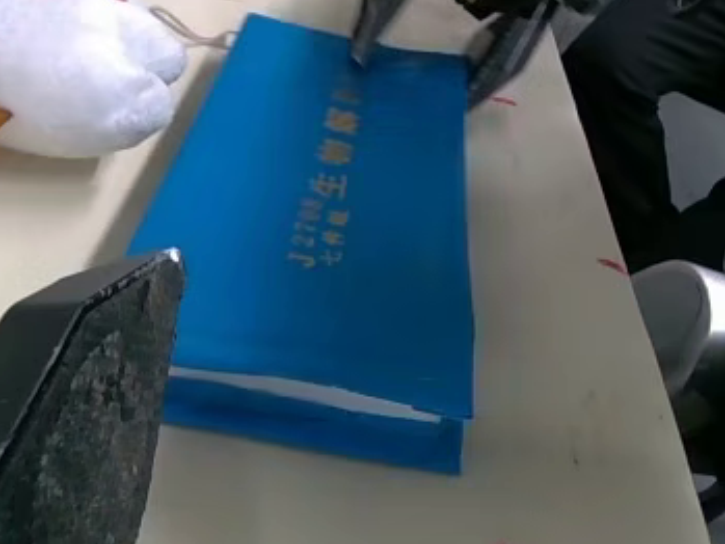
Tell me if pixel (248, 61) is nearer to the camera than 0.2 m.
no
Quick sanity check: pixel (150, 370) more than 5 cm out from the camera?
yes
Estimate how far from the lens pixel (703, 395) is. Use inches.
14.8 in
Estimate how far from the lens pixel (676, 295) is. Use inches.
16.3 in
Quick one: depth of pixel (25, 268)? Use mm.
206 mm
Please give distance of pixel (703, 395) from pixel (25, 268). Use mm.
301 mm
